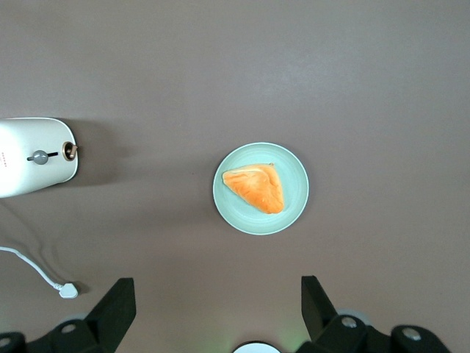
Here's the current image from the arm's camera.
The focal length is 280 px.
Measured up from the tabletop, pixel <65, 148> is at 5.1 cm.
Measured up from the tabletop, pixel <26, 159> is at 14.7 cm.
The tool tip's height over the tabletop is 45.9 cm.
